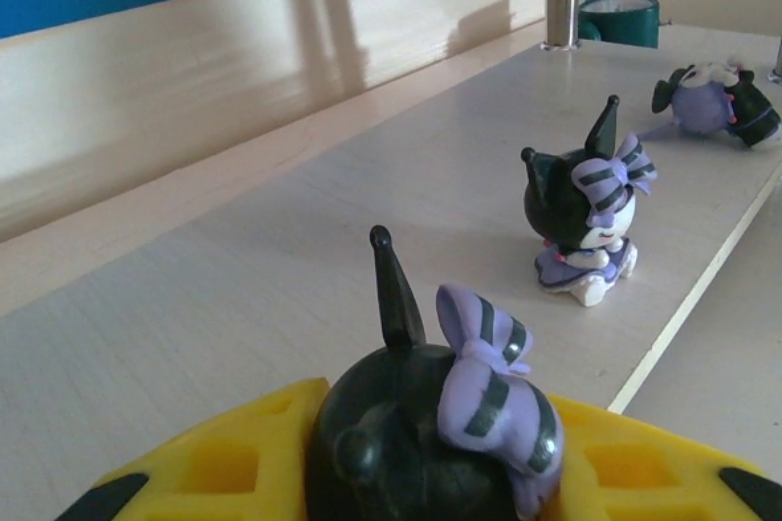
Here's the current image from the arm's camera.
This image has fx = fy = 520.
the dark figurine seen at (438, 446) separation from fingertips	34 millimeters
